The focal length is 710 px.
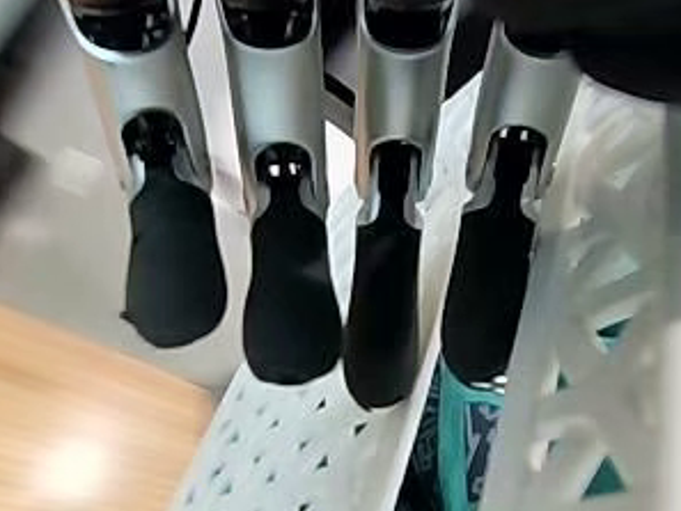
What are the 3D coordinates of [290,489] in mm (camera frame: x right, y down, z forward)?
(-11, 53, 159)

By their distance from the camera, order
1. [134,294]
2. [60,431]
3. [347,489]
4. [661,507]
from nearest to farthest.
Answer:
[661,507] < [134,294] < [347,489] < [60,431]

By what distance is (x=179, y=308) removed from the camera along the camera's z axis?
4.18 inches

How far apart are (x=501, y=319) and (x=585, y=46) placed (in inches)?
1.86

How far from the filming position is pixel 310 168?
112mm

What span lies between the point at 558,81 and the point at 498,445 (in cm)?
5.1

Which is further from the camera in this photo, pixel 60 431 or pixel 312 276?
pixel 60 431

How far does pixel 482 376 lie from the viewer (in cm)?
11.1

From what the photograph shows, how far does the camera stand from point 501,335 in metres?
0.108

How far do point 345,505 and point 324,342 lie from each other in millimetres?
47

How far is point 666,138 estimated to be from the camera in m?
0.093

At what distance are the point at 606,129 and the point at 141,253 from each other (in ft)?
0.235

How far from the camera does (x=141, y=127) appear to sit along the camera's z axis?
10.4 cm

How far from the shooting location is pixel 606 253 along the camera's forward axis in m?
0.093

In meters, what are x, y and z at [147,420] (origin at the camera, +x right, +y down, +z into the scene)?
(-0.114, 0.098, 0.425)

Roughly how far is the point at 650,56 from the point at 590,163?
3.8 cm

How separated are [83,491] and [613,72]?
0.365 metres

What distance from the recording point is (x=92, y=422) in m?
0.400

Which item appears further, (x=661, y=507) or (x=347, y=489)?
(x=347, y=489)

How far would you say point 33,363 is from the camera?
0.398 meters

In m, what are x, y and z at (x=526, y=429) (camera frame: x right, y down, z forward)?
(0.025, 0.023, 0.094)

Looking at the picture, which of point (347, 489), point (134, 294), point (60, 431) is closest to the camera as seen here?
point (134, 294)

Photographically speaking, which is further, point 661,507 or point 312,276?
point 312,276
